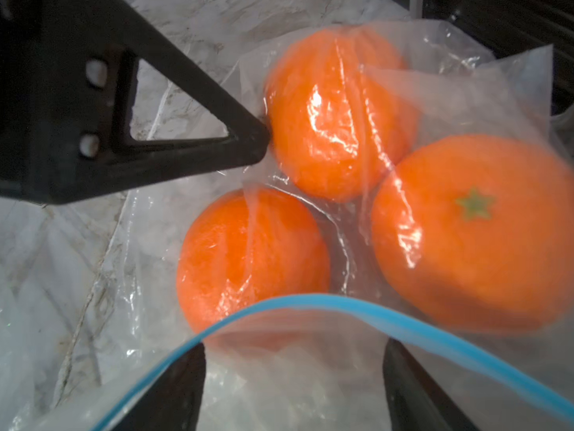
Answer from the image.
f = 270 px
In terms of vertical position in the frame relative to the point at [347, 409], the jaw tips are further up.
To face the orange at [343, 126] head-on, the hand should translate 1.9 cm to the right and 6.5 cm up.
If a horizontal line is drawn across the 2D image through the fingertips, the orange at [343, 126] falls above it.
